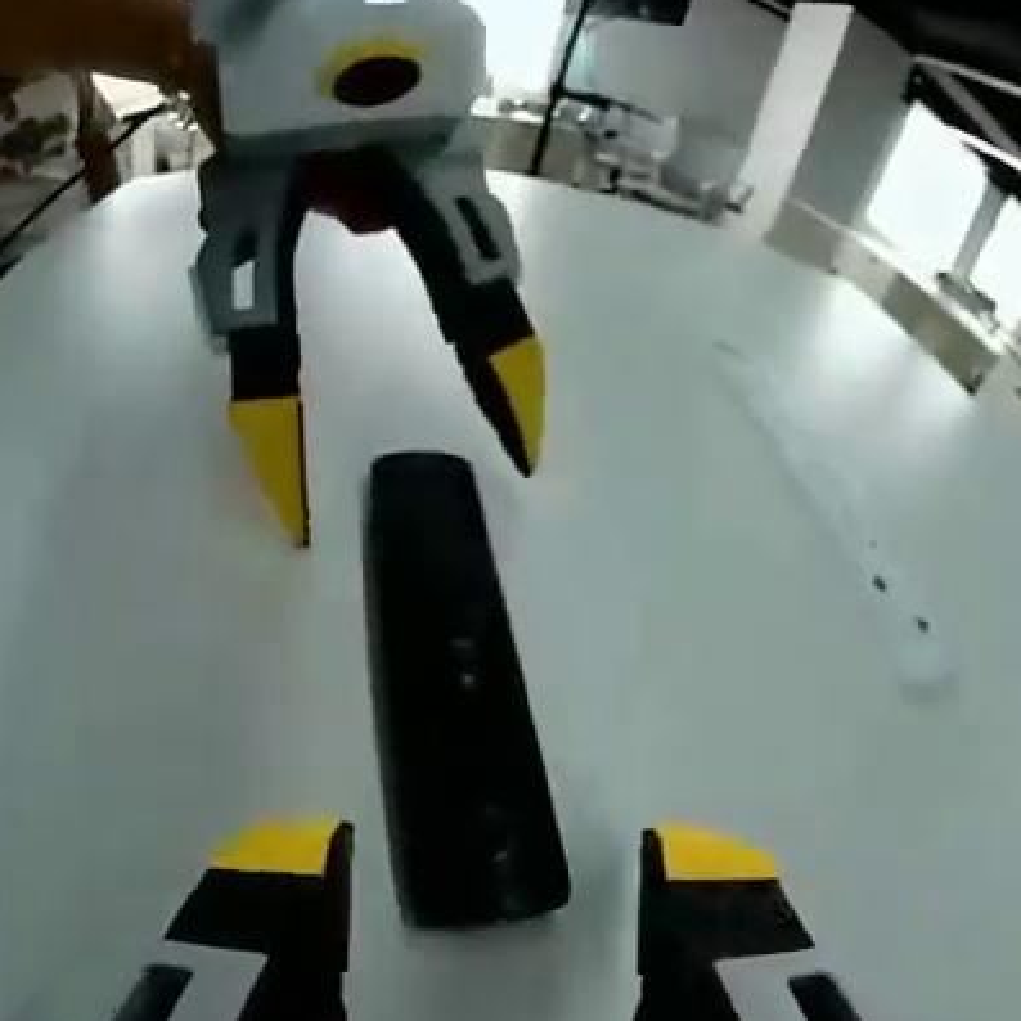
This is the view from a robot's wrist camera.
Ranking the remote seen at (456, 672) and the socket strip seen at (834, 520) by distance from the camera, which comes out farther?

the socket strip

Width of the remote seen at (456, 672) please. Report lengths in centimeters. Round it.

4 centimeters or so.

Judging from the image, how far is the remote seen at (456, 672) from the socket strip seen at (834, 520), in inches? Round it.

Roughly 9 inches.

